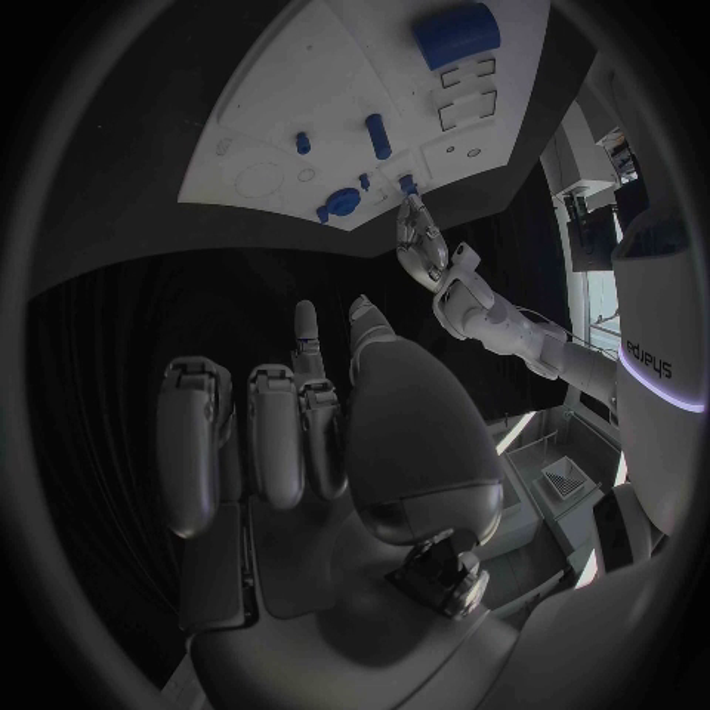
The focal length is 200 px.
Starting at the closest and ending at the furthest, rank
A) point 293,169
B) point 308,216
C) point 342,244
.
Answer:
point 293,169
point 308,216
point 342,244

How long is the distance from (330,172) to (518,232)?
1.47m

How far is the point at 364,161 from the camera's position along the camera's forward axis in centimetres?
22.6

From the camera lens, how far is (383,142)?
5.70 inches

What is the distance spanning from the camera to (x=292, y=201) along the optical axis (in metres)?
0.27

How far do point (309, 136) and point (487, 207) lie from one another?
638 millimetres

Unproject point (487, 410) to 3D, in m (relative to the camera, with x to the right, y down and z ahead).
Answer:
(0.958, 0.317, 1.176)

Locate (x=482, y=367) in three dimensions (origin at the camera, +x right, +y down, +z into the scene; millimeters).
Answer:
(865, 72, 1129)

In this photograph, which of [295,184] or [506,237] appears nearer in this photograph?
[295,184]

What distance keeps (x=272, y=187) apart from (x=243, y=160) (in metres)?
0.07

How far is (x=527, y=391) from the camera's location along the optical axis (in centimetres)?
112.8

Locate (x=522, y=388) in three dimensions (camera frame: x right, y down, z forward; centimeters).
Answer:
(126.8, 20.3, 112.9)

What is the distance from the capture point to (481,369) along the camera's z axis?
3.712 ft

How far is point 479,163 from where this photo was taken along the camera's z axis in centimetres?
24.8

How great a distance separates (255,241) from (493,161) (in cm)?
47.3

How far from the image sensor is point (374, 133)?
0.474ft

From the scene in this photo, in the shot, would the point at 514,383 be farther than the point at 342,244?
Yes

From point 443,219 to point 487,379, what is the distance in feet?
3.21

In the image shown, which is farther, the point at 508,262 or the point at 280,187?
the point at 508,262

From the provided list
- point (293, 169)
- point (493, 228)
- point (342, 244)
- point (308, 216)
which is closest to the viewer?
point (293, 169)

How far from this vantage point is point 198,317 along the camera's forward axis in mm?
555

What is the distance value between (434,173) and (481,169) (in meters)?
0.11

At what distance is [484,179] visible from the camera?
12.41 inches
